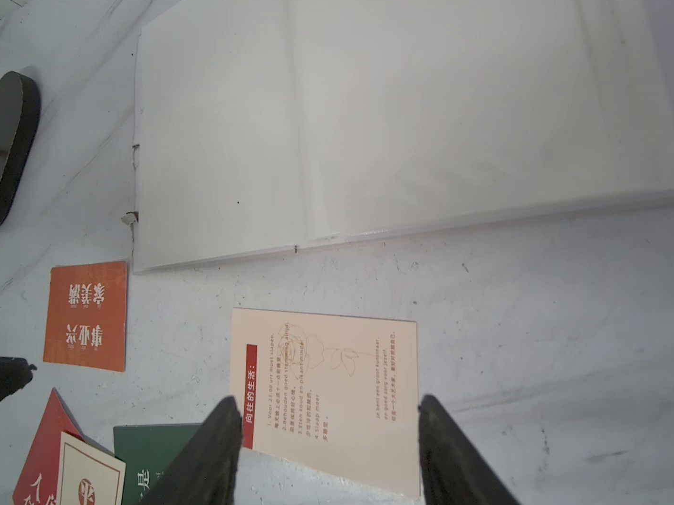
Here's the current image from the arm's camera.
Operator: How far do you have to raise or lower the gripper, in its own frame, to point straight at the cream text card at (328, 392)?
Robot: 9.6 centimetres down
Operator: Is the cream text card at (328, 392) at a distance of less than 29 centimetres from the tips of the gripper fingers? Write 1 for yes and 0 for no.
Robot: 1
